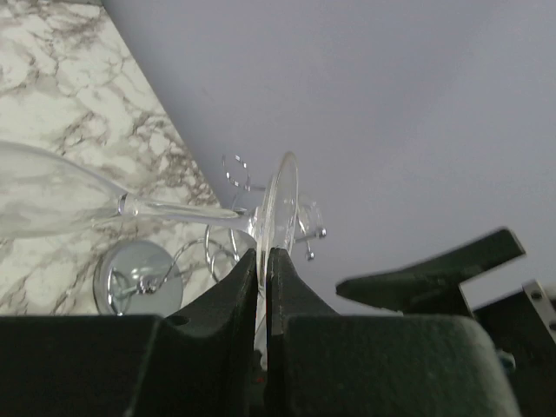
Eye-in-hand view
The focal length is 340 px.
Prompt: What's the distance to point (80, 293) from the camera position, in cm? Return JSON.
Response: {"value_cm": 44.3}

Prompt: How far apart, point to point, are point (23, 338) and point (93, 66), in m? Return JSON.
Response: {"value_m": 0.674}

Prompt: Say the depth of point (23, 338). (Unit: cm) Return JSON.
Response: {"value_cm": 3.2}

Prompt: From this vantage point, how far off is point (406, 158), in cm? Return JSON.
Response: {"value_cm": 64.3}

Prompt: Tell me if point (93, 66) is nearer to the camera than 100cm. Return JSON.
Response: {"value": true}

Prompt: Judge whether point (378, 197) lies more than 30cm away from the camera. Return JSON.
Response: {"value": true}

